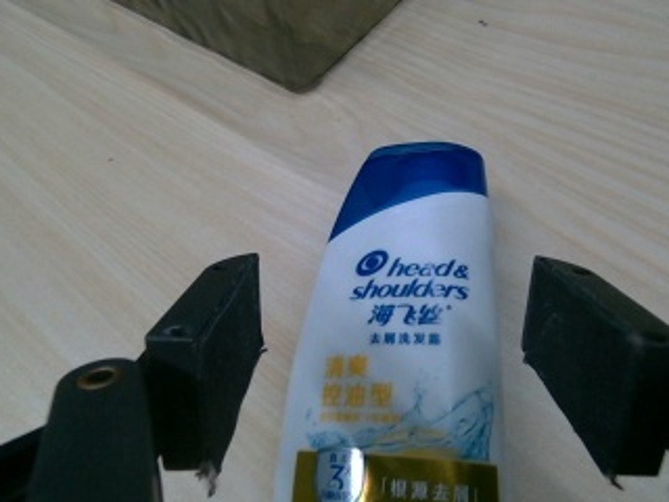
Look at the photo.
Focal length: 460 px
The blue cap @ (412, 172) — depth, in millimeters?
about 145 millimeters

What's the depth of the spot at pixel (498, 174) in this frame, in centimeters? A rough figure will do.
about 18 centimeters

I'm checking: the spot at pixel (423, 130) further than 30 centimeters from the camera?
no

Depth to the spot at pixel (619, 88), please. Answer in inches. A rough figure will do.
about 8 inches

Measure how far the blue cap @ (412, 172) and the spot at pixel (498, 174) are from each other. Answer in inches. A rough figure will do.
about 2 inches

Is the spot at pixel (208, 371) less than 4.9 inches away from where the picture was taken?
yes

